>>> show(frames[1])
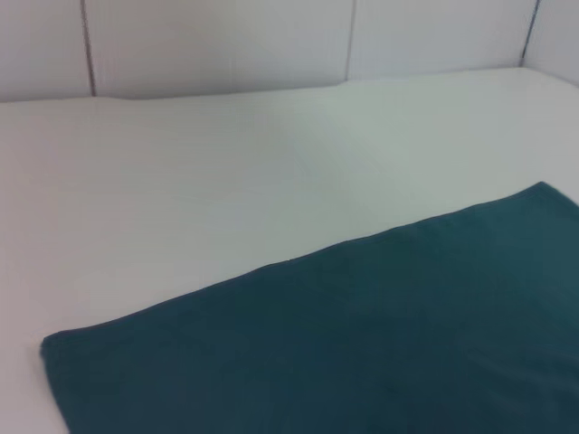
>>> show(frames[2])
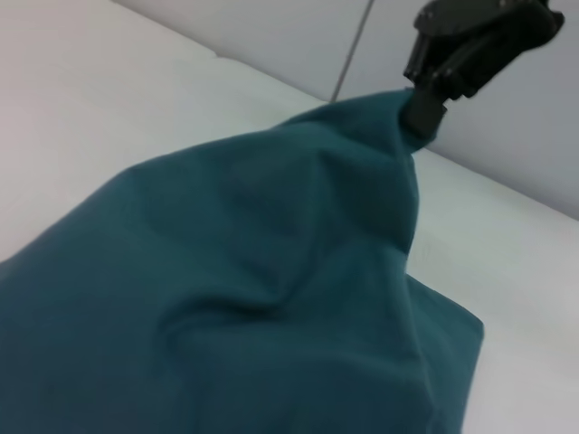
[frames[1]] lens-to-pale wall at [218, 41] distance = 76 centimetres
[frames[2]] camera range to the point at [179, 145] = 50 centimetres
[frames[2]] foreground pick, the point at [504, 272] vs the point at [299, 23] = the point at [504, 272]
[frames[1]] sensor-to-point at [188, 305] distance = 41 centimetres
